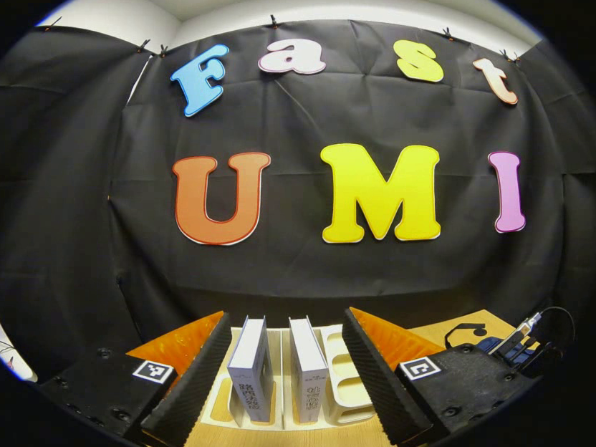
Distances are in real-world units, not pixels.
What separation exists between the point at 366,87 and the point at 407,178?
350mm

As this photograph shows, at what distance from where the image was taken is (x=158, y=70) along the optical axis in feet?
2.057

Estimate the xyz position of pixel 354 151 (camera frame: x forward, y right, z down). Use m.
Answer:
(0.563, 0.153, -0.216)

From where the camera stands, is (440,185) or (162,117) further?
(162,117)

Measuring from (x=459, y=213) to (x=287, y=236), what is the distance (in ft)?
1.653

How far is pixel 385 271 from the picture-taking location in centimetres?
56.9

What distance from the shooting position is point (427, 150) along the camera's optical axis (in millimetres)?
536

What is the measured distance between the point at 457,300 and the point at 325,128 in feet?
2.392

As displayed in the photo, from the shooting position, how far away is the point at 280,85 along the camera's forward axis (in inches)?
23.38

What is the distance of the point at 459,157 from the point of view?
527 mm

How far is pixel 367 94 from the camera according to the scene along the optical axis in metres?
0.562

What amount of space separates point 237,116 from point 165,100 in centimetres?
34.9

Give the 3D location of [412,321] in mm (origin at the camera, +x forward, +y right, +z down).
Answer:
(577, 355, 347)

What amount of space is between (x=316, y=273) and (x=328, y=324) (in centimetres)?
18.7

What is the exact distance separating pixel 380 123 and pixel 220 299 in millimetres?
741

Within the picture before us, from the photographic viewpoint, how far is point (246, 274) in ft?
1.968

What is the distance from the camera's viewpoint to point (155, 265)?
24.57 inches

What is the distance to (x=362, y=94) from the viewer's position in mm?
565

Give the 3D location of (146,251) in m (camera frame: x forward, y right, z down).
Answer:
(0.624, -0.497, 0.107)
